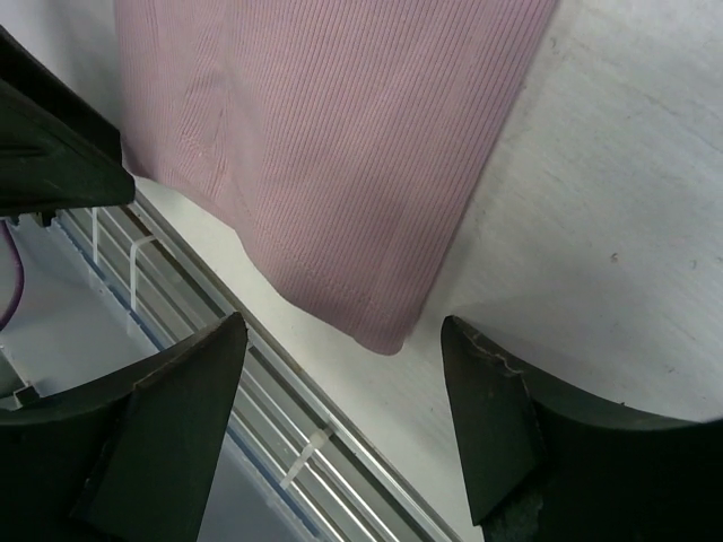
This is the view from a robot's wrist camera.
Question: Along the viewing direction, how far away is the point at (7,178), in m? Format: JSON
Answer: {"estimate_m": 0.171}

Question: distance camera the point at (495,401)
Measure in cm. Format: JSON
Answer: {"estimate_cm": 9.2}

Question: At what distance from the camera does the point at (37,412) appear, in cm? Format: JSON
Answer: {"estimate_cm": 6.8}

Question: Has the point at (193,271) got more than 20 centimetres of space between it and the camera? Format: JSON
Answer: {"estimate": true}

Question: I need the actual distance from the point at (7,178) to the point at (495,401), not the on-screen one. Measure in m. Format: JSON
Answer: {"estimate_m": 0.195}

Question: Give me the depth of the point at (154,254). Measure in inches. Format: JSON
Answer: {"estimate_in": 11.1}

